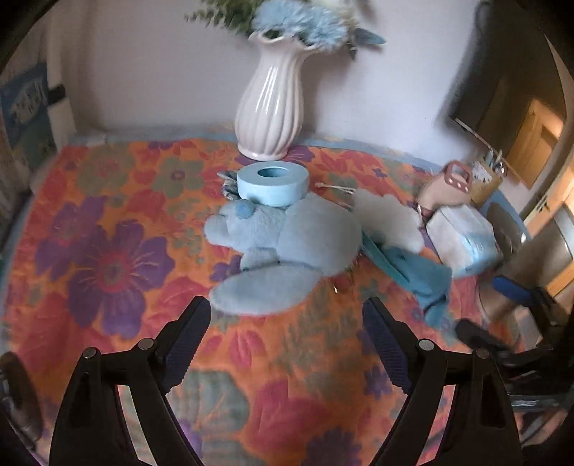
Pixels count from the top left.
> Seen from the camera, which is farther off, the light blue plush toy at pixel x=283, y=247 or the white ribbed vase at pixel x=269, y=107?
The white ribbed vase
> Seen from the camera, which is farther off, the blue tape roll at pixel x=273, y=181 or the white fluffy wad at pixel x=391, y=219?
The white fluffy wad
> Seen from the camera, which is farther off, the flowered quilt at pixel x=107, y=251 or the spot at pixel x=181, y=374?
The flowered quilt at pixel x=107, y=251
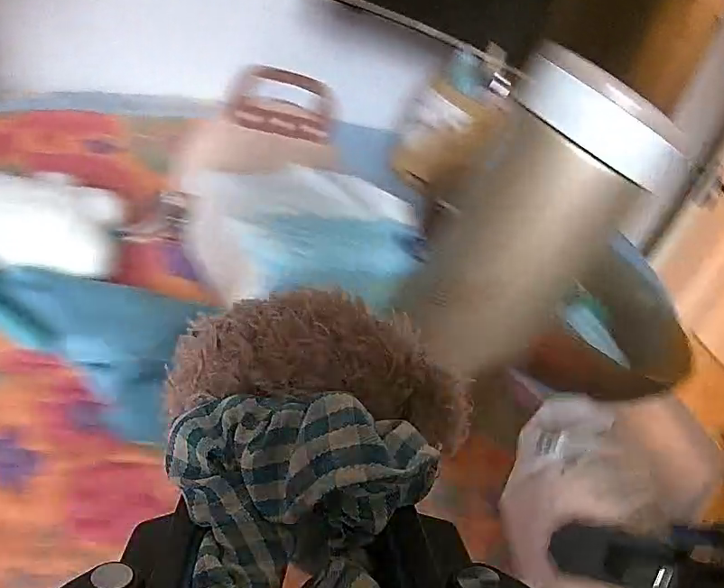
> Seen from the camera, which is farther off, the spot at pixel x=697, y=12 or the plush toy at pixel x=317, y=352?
The spot at pixel x=697, y=12
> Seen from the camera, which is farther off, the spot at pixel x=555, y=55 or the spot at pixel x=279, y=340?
The spot at pixel x=555, y=55
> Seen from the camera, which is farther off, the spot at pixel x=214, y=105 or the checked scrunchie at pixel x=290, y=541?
The spot at pixel x=214, y=105
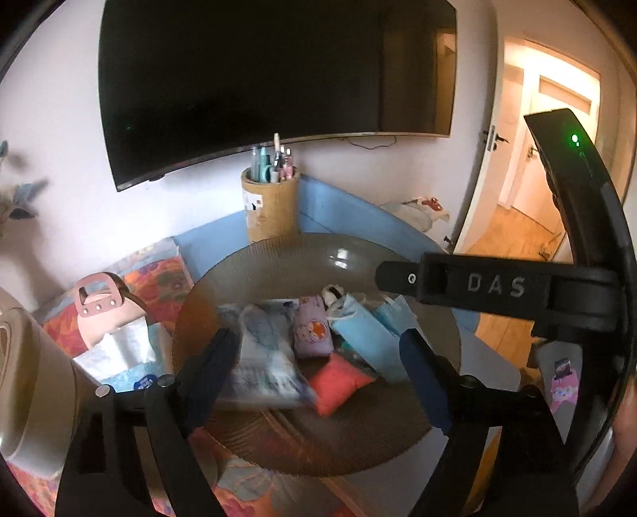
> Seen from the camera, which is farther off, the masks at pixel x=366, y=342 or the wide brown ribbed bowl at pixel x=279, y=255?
The wide brown ribbed bowl
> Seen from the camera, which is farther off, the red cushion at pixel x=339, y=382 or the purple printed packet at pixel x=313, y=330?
The purple printed packet
